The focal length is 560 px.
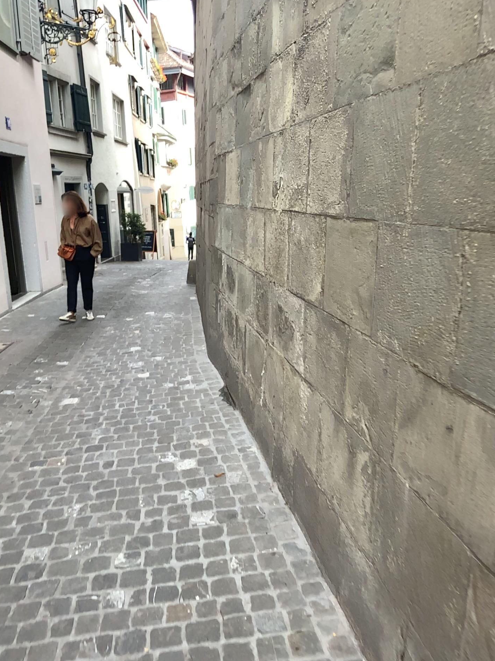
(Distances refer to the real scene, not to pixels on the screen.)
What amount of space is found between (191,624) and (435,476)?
112cm

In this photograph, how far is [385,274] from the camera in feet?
5.28

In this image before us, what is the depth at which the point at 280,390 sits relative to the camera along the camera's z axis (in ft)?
8.97

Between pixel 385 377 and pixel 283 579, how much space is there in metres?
1.03

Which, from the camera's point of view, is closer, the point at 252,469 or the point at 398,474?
the point at 398,474

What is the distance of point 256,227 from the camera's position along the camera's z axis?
3.10m

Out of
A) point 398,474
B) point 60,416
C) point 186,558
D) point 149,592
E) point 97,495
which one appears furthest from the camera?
point 60,416

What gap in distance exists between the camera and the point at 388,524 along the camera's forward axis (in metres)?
1.62

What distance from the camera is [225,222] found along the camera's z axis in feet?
13.1

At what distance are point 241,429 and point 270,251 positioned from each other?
1241mm

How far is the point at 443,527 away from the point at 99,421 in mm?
2840

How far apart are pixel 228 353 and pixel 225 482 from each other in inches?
53.0

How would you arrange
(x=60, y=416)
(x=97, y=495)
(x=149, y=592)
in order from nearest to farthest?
(x=149, y=592) < (x=97, y=495) < (x=60, y=416)

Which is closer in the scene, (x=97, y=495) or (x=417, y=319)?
(x=417, y=319)

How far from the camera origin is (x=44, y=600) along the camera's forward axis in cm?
210

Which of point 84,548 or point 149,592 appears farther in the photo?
point 84,548

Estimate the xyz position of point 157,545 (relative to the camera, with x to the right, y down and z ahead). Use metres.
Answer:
(-0.39, 0.92, 2.41)

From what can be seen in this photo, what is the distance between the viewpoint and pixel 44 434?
142 inches

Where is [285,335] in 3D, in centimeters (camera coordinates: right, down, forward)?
(18, 2, 263)

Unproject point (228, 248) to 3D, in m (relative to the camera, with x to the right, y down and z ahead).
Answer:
(-0.14, -0.58, 3.95)

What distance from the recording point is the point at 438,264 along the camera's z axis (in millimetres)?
1323

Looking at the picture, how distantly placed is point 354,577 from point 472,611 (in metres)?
0.72

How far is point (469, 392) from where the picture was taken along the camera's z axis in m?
1.20
